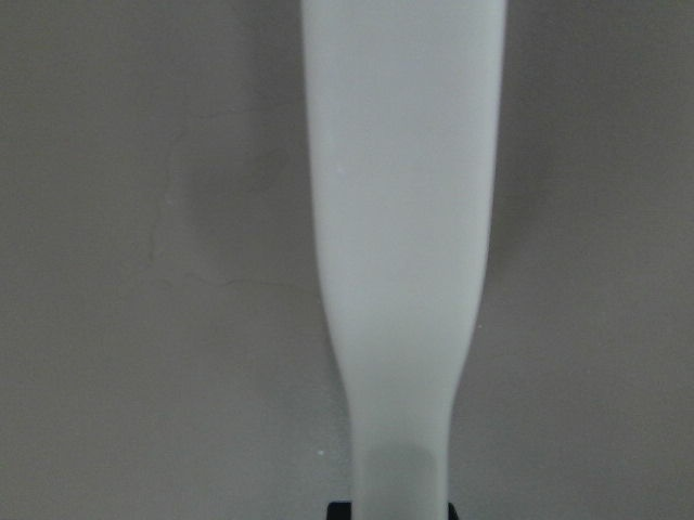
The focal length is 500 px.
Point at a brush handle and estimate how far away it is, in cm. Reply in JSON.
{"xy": [403, 75], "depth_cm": 15.8}
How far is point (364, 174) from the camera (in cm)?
16.5
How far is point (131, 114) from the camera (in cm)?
19.9
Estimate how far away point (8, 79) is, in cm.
19.8
